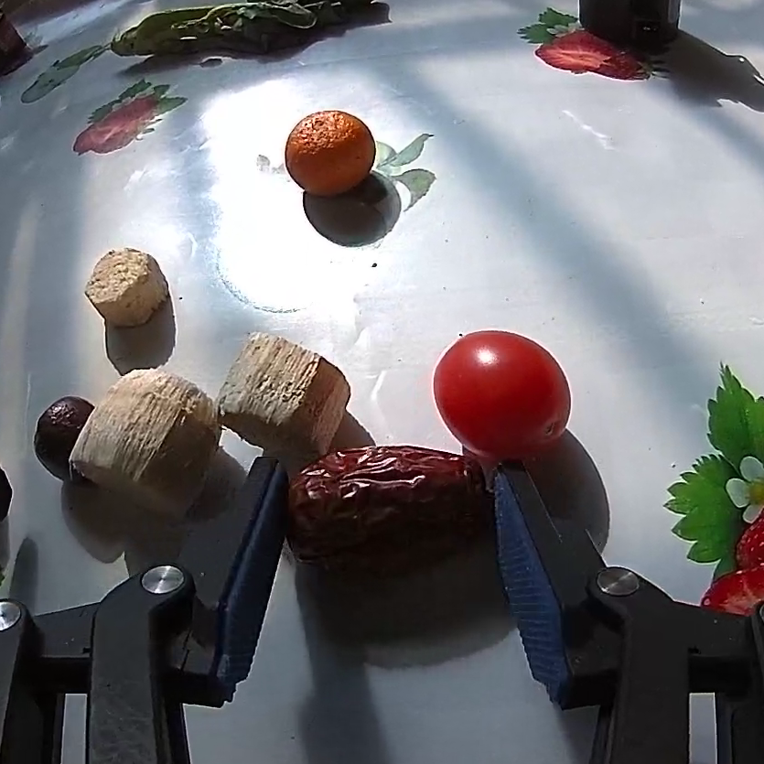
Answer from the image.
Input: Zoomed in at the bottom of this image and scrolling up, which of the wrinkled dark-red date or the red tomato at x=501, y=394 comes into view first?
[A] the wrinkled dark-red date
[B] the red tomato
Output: A
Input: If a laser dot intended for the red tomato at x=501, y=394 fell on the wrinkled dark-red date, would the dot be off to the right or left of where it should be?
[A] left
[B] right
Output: A
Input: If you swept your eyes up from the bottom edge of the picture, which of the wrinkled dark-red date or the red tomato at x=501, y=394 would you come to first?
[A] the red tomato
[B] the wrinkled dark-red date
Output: B
